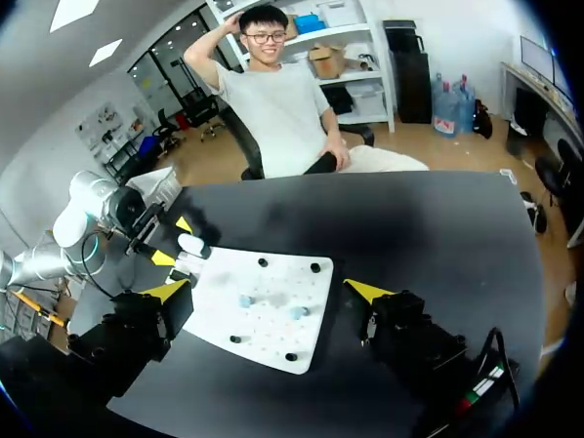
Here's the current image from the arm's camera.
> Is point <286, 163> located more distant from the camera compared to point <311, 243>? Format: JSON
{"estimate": true}
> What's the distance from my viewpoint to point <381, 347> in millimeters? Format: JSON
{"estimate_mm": 62}
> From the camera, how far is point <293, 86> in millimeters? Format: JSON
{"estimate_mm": 575}
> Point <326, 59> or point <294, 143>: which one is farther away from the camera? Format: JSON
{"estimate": "point <326, 59>"}
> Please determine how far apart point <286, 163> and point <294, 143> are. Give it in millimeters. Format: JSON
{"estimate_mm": 76}
